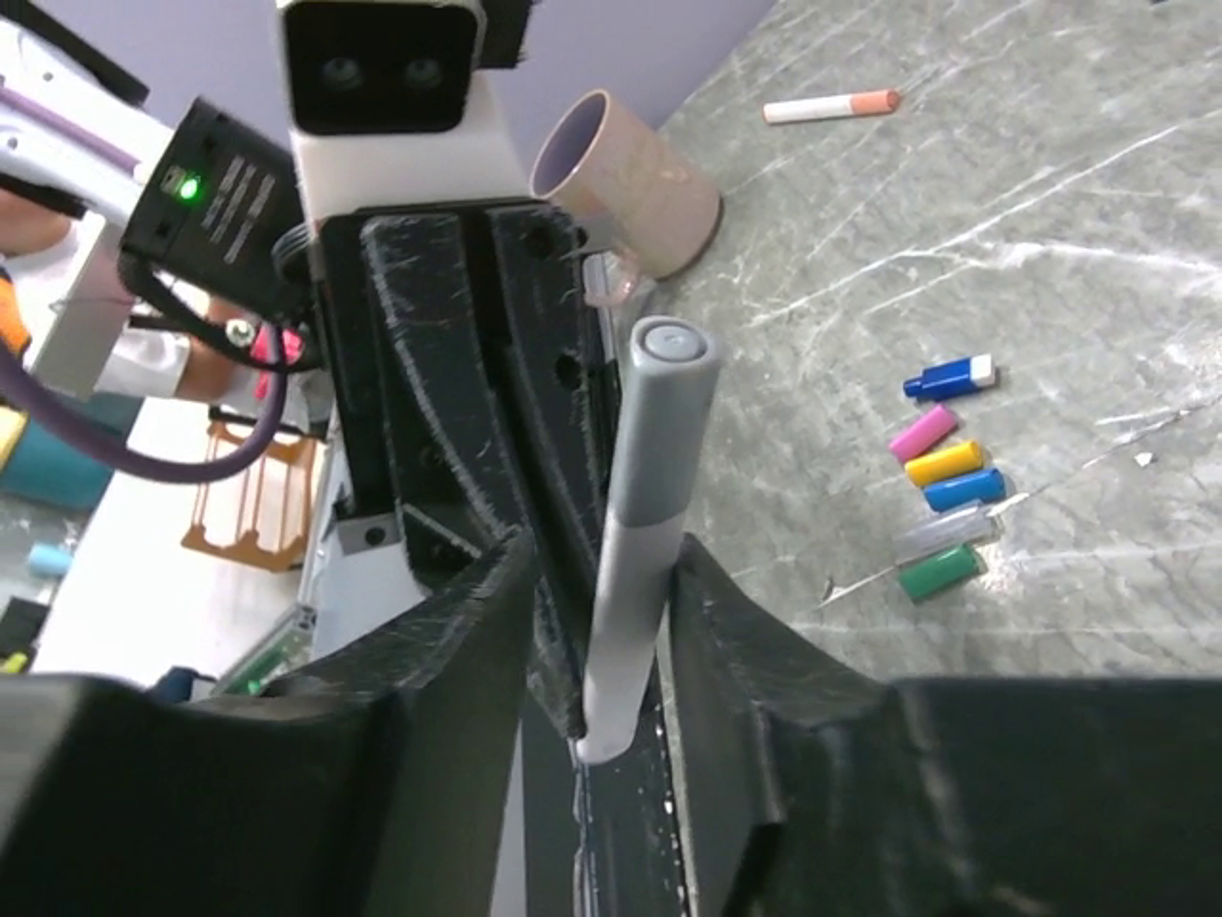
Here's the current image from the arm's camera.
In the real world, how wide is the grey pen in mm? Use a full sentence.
Width-wise, the grey pen comes in at 13 mm.

